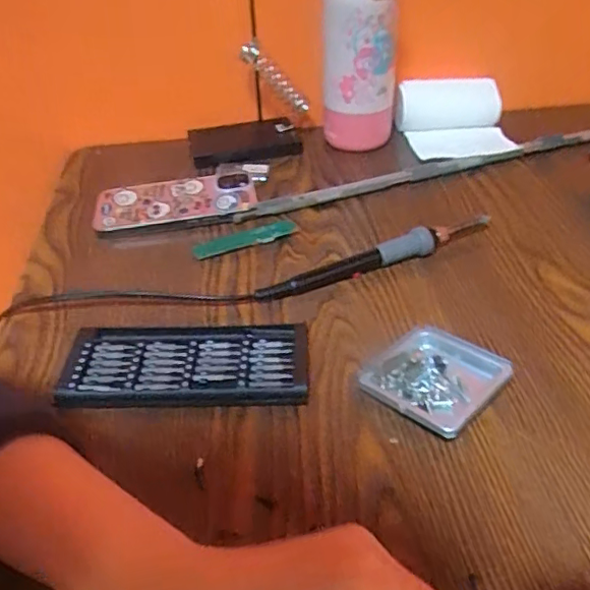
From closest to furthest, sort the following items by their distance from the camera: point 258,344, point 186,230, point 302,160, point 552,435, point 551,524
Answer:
point 551,524 < point 552,435 < point 258,344 < point 186,230 < point 302,160

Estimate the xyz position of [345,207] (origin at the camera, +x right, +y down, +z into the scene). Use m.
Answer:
(0.044, -0.078, 0.504)

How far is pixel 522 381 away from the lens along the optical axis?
0.351 meters

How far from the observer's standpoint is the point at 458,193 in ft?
1.710

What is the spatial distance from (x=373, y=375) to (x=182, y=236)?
22.8 centimetres

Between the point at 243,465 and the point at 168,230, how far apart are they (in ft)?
0.793

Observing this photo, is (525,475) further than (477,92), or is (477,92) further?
(477,92)

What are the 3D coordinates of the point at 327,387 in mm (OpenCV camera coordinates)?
(20, 57, 354)

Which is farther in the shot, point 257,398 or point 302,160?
point 302,160

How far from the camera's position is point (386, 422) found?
331 mm

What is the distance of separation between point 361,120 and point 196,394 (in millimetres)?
319

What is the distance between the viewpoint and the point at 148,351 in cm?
36.6

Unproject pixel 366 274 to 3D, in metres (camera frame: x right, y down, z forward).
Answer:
(0.054, -0.016, 0.428)

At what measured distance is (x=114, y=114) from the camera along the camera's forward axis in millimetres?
639

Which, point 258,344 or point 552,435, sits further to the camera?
point 258,344

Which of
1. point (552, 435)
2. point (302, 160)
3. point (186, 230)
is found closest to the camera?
point (552, 435)

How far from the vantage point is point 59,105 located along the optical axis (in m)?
0.630

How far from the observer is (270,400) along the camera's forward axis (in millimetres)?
342

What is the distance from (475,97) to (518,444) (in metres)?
0.369

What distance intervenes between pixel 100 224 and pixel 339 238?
0.208 m

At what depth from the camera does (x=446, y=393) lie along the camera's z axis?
0.336 metres

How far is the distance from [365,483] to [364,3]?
1.177 feet

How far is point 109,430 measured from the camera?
13.73 inches
